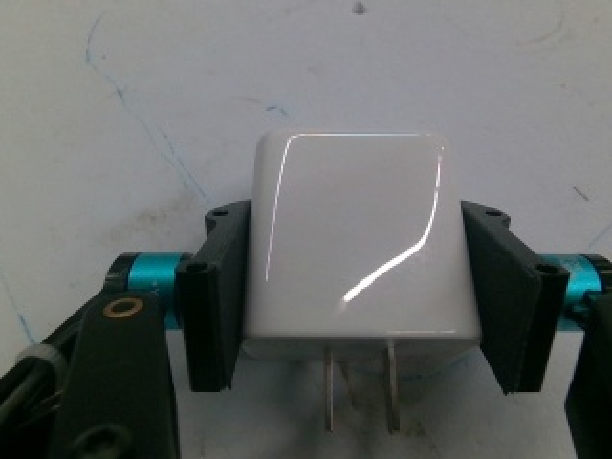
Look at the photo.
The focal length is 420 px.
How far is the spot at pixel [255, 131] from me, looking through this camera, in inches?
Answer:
5.1
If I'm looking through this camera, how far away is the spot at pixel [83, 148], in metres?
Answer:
0.128
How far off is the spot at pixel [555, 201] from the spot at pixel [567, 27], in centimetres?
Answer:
8.4
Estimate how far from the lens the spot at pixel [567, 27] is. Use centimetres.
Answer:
15.4
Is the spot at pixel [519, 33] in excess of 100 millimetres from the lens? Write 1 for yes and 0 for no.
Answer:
1
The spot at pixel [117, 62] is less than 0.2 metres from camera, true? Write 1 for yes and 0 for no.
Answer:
1
